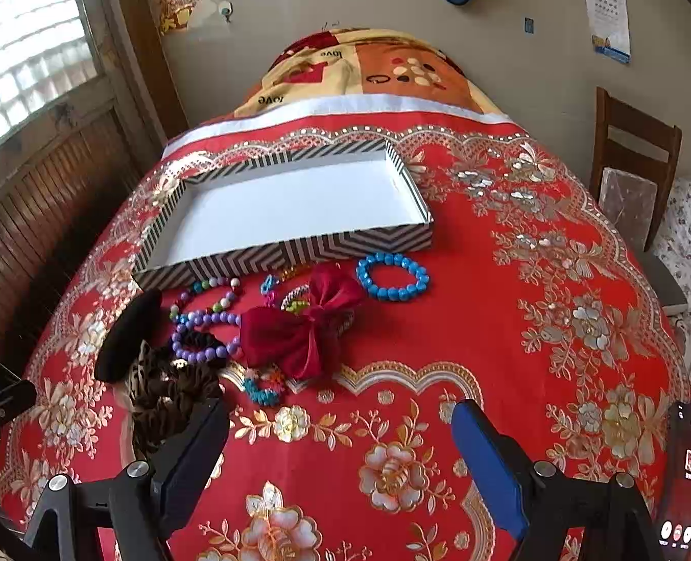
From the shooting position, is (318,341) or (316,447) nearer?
(316,447)

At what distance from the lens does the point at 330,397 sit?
0.726ft

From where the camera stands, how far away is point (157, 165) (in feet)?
1.84

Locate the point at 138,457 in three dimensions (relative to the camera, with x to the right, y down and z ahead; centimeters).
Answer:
(-15.3, 12.5, 16.6)

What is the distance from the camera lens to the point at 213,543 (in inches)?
5.73

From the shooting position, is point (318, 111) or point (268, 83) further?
point (268, 83)

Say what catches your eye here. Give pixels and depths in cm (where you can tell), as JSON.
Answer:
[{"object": "purple bead bracelet", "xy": [202, 335]}, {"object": "shallow striped box", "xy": [282, 259], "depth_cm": 30.6}, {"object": "blue bead bracelet", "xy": [391, 276]}, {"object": "phone", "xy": [686, 489]}, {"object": "wooden chair", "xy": [635, 161]}, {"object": "red bow", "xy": [307, 328], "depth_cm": 23.6}]

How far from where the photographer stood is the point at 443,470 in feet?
0.57

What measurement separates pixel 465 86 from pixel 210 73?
2.260ft

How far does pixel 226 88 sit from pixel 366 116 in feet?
1.78

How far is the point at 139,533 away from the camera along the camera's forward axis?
0.04 m

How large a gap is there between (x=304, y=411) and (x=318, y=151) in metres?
0.37

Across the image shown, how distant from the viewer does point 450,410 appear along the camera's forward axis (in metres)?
0.20

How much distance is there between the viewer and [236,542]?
147mm

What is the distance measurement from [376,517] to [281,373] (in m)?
0.13

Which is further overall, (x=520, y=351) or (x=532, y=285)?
(x=532, y=285)

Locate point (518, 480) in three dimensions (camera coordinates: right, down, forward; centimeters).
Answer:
(4.5, 4.9, 5.9)

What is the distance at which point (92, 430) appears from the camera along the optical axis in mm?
207
